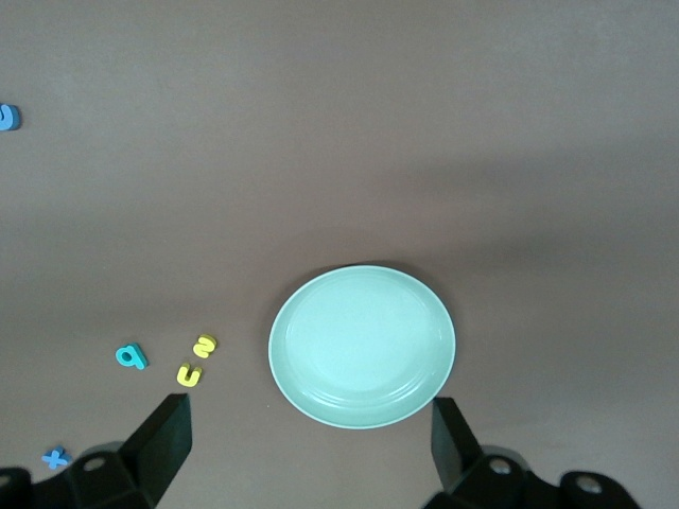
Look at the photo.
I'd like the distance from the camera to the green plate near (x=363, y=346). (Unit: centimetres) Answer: 45 centimetres.
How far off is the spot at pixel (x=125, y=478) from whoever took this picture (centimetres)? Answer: 10 centimetres.
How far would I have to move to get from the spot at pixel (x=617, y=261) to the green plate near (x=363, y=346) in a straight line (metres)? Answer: 0.29 metres.
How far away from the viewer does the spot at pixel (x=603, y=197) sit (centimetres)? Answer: 41 centimetres.
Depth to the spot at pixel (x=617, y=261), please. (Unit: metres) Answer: 0.43 metres.
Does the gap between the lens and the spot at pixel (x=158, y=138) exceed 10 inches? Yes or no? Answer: Yes.
